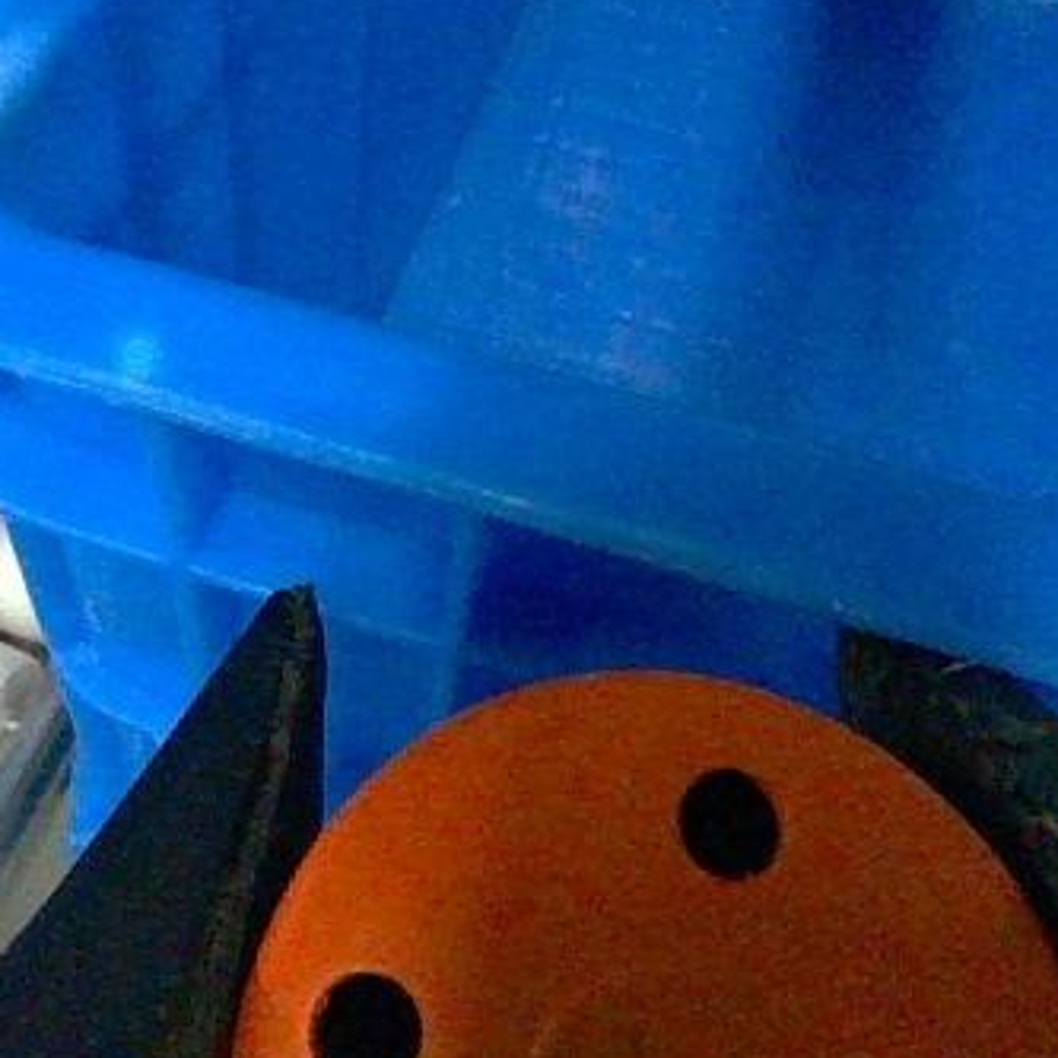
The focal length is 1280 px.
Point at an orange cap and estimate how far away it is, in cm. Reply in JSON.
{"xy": [668, 913], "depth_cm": 6.8}
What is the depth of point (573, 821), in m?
0.072
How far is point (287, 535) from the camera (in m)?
0.121
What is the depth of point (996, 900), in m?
0.074
